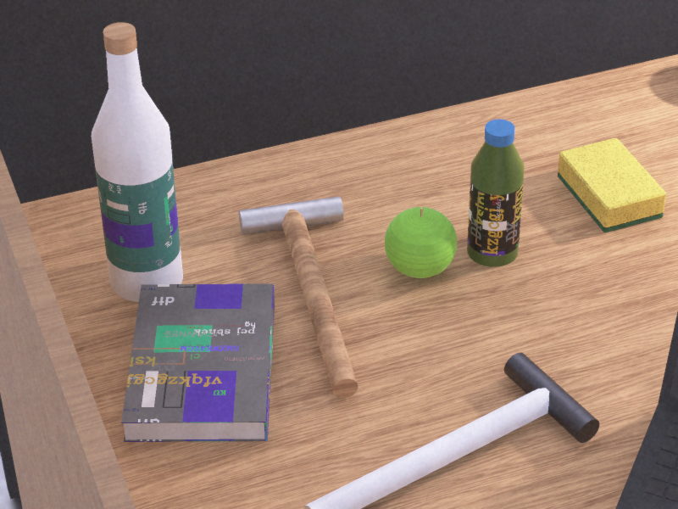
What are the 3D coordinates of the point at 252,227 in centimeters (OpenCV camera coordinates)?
(-9.3, -2.8, 179.9)

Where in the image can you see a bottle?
(135, 176)

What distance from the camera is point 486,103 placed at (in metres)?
2.000

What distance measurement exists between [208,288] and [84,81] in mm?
434

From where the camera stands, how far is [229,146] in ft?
7.087

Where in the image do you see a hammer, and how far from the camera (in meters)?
[471, 437], 1.545 meters

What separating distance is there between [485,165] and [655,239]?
0.749ft

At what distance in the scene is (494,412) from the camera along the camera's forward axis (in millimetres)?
1567

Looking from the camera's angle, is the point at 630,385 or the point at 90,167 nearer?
the point at 630,385

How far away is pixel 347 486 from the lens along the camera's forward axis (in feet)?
4.912

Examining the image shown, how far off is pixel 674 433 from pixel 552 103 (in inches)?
22.10

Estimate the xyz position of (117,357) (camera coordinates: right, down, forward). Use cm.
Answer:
(-21.9, 10.2, 166.7)

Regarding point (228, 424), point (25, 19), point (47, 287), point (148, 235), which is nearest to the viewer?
point (47, 287)

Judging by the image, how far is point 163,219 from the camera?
66.00 inches

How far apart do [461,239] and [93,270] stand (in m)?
0.391

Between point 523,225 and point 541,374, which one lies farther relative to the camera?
point 523,225

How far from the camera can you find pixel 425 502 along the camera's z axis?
151.5 centimetres

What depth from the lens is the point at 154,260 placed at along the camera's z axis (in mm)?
1699

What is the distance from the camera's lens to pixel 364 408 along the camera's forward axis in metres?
1.608
